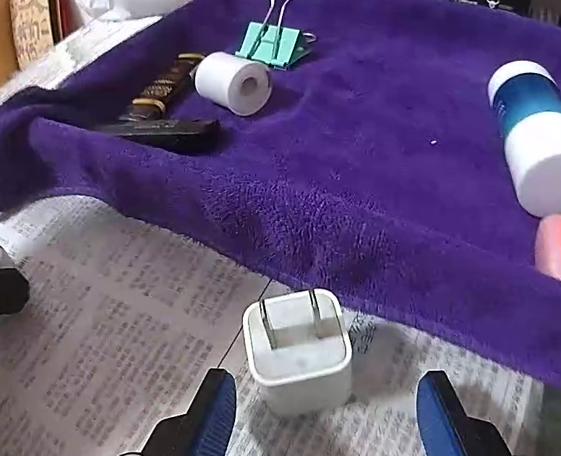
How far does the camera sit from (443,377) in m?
0.104

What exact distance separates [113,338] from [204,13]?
243 mm

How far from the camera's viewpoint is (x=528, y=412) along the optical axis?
0.370 ft

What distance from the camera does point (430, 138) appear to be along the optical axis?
7.81 inches

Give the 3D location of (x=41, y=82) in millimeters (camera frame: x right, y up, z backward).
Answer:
(-213, 131, -338)

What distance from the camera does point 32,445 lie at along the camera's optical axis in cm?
12.6

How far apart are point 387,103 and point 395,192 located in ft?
0.223

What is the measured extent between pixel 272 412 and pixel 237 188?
0.071 m

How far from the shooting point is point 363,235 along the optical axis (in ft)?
0.407

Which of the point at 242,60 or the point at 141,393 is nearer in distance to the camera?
the point at 141,393

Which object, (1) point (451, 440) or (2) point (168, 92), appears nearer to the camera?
(1) point (451, 440)

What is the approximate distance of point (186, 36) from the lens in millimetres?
285

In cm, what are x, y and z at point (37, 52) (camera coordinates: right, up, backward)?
(-45.4, 33.0, -68.8)

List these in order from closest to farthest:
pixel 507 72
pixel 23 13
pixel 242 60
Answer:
pixel 507 72 < pixel 242 60 < pixel 23 13

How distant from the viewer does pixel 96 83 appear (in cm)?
23.5

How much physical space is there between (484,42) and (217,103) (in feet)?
0.547

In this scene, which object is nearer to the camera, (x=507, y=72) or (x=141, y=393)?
(x=141, y=393)

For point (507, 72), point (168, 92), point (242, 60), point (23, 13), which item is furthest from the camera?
point (23, 13)

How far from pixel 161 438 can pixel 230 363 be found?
57mm

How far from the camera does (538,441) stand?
10.6 centimetres

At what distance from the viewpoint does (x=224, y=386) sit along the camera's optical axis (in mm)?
108

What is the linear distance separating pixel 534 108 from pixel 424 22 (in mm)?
132

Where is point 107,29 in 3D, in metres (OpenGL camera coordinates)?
(-0.177, 0.200, -0.392)
